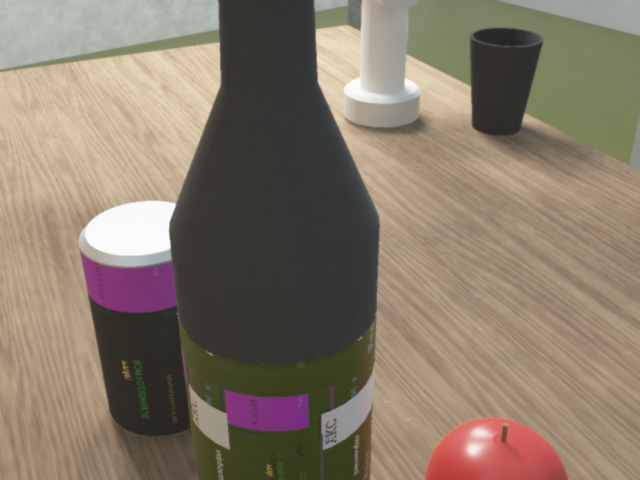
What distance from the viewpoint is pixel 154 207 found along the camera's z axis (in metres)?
0.428

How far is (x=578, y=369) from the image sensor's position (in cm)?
49.6

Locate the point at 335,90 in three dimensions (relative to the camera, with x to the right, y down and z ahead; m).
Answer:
(0.019, -0.184, 0.957)

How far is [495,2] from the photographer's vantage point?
4.898 meters

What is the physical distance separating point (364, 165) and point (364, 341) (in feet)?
1.624

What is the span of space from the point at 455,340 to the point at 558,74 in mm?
3411

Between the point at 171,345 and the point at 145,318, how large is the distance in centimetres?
2.3

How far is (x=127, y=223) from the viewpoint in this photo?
1.352 feet

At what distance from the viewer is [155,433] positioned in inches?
17.24

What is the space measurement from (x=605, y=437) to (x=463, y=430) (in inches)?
4.84

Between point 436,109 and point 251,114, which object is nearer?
point 251,114

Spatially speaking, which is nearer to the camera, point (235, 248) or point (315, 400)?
point (235, 248)

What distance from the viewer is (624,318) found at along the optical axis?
0.543 m

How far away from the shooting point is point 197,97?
937mm

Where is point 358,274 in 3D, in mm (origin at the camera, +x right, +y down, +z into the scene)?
(13, 12, 265)

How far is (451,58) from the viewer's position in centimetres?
388.5

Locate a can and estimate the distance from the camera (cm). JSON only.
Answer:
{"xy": [137, 317], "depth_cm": 39.8}
